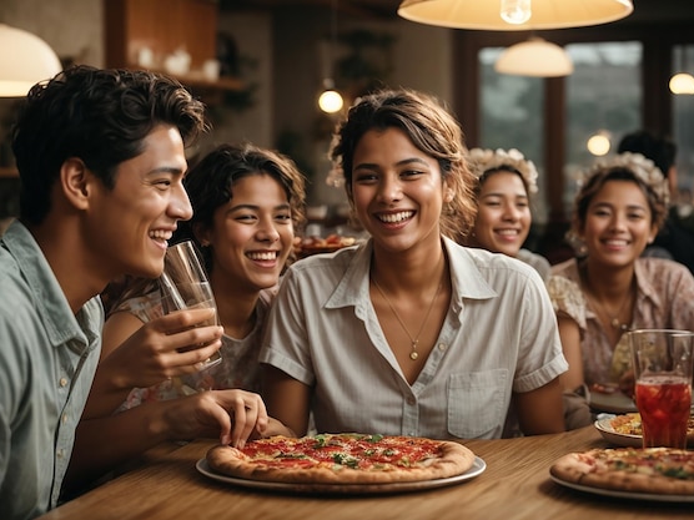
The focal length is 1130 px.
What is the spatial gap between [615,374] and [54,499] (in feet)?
5.78

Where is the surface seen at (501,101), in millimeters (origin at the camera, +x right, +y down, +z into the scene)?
(1468, -1510, 10800)

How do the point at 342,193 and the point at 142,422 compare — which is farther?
the point at 342,193

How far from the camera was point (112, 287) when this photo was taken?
3.06m

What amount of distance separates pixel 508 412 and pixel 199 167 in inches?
40.9

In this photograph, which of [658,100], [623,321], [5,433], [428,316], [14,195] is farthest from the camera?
[658,100]

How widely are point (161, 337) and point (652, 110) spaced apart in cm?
906

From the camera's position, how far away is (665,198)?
4.13 m

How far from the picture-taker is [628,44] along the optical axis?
10.4 meters

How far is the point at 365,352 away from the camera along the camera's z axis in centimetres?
269

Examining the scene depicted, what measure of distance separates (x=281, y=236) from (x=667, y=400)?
1283 millimetres

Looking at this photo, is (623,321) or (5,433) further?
(623,321)

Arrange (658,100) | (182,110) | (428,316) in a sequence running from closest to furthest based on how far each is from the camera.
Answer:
(182,110) < (428,316) < (658,100)

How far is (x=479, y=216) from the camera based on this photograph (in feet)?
13.7

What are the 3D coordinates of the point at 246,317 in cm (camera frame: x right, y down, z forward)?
(-26, 15, 298)

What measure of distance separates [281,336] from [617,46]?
27.8ft

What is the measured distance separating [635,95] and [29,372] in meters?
9.42

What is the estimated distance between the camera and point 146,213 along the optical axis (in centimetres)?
202

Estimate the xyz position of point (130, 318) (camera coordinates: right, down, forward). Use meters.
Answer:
(-0.51, 0.14, 2.67)

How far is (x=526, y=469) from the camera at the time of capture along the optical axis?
2026mm

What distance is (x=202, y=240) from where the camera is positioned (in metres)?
3.05

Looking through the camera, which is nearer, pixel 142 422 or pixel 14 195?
pixel 142 422

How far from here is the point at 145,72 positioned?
2152mm
